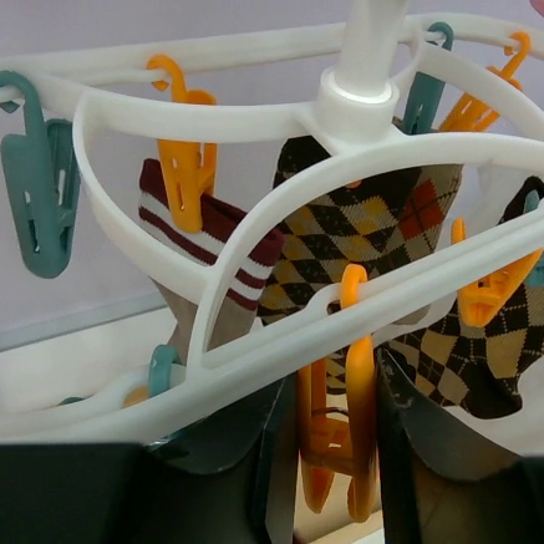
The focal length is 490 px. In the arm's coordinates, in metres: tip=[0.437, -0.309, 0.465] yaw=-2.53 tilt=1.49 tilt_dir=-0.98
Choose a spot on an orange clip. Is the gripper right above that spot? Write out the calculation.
Orange clip: at (357, 374)
Going straight down, the gripper lands at: (335, 361)
Offset right in the picture ≈ -0.001 m
Offset up in the picture ≈ -0.020 m
Picture right, in the arm's axes = (cos(yaw), sin(yaw)) = (cos(-2.53), sin(-2.53)) = (-0.819, -0.574)
Picture up, in the arm's axes = (-sin(yaw), cos(yaw)) = (0.574, -0.819)
Move = offset right · picture right + offset up · picture up = -0.001 · (-0.819, -0.574) + (-0.020) · (0.574, -0.819) = (-0.011, 0.017) m
New position = tip + move = (0.437, -0.309) + (-0.011, 0.017) = (0.426, -0.292) m
Length of the move = √((-0.011)² + 0.017²) = 0.02025 m
Lined up (within 0.02 m)? 0.02025 ≥ 0.02, so no
